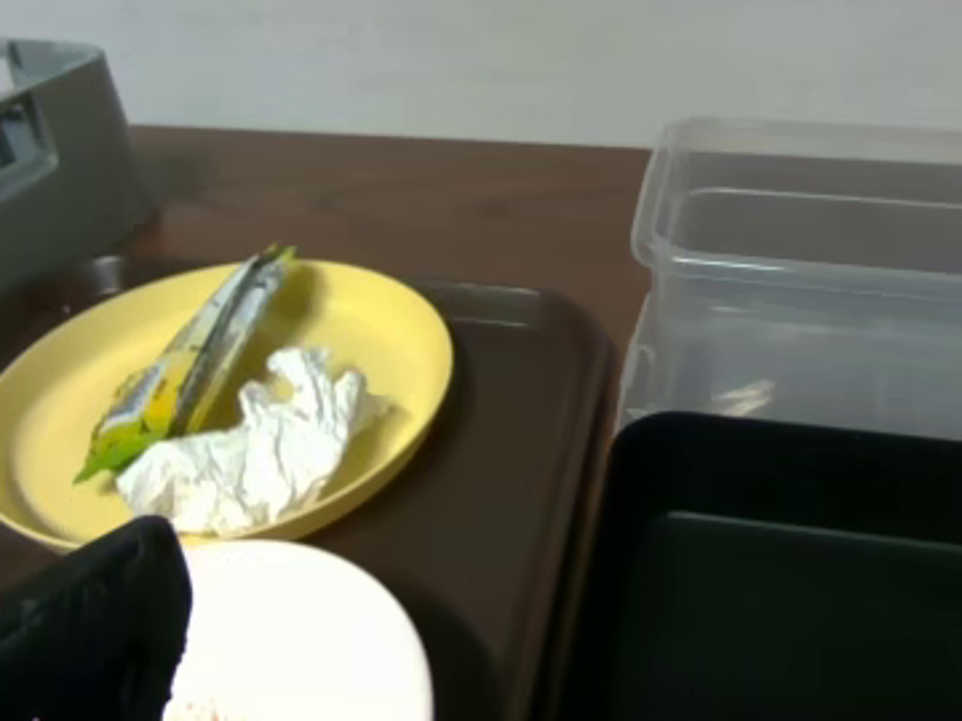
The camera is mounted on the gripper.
Vertically, in the gripper's view, how far is the white bowl located at [303, 660] from the jaws' center line?
[1] 130 mm down
[2] 130 mm up
1

If you want to line up with the white bowl located at [303, 660], is it a left or a right move?
[1] right
[2] left
2

How far should the hand move laterally to line up with the yellow plate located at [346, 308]?
[1] 123 mm right
[2] 123 mm left
2

Measured only along the gripper's pointing direction, how far away from the fingertips is the yellow plate?
[1] 76 mm
[2] 151 mm
[3] 602 mm
[4] 301 mm
4

